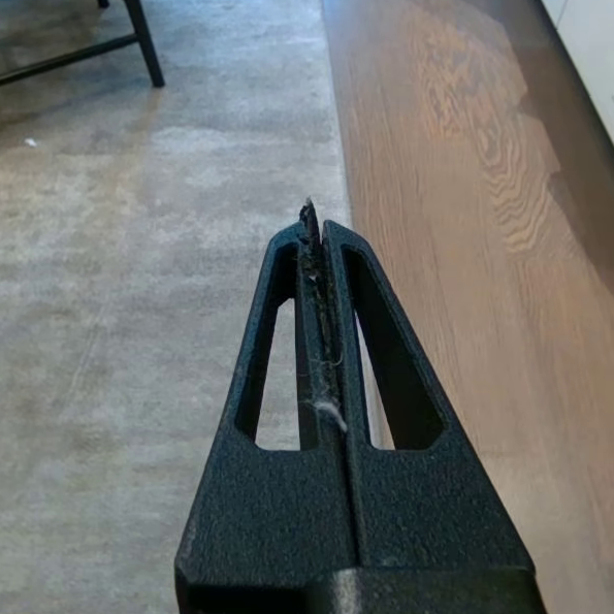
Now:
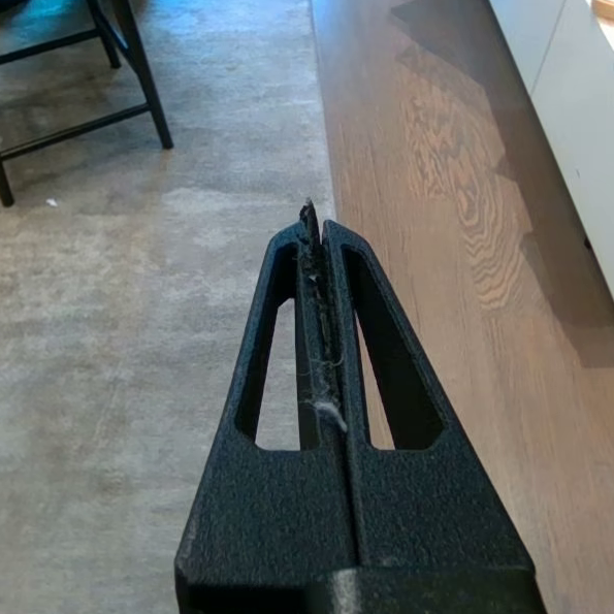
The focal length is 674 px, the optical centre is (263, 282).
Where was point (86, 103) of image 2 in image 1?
[71, 42]
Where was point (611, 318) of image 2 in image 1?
out of view
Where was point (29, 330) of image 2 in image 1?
[1, 275]
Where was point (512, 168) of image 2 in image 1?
[535, 107]
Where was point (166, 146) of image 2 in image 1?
[157, 84]
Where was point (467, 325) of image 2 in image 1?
[491, 268]
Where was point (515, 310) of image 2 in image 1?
[544, 252]
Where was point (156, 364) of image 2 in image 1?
[142, 311]
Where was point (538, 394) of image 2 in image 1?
[572, 342]
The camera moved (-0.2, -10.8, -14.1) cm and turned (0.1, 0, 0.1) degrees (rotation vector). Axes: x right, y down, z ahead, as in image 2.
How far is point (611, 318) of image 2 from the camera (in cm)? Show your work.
In image 1: out of view, so can't triangulate
Depth ~ 131.8 cm
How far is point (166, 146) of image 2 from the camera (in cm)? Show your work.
In image 1: (157, 84)
Lens distortion: small
With the camera's turn undone = (157, 84) rotated by (-0.1, 0, -0.1) degrees = (157, 85)
Shift in y = 85 - 146 = -61 px
Pixels from centre = 85 - 282 = -197 px
Depth = (focal length * move down - pixels from centre * move ahead) / shift = (674 * (-10.8) - (-197) * (-14.1)) / (-61) = (-7279.2 - 2777.7) / (-61) = -10056.9 / (-61) = 164.9 cm
